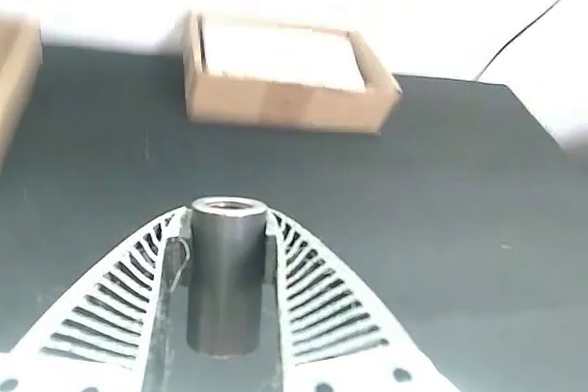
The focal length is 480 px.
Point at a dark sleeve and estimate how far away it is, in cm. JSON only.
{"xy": [224, 289], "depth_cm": 12.1}
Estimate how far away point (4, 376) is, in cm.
7.3
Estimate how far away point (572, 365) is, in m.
0.326
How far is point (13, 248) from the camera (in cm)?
28.9
